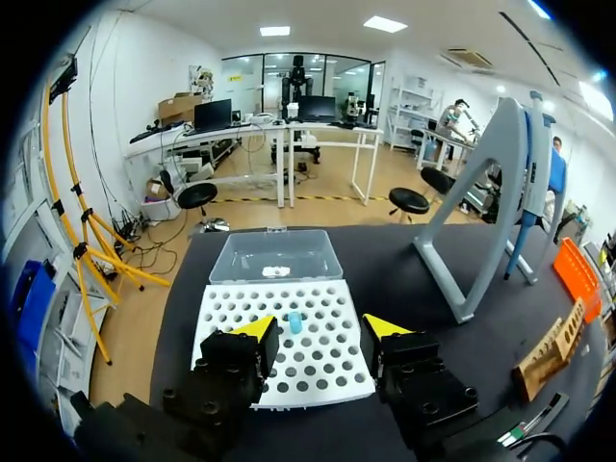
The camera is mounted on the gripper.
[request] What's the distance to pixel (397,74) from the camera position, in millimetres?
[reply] 3040
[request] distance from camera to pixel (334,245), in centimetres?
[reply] 31.5
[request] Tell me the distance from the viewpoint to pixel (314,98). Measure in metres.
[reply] 1.571
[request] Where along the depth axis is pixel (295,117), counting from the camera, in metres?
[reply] 1.480
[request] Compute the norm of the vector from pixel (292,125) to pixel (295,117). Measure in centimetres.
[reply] 19.9
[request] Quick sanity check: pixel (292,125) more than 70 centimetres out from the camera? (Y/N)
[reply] Y
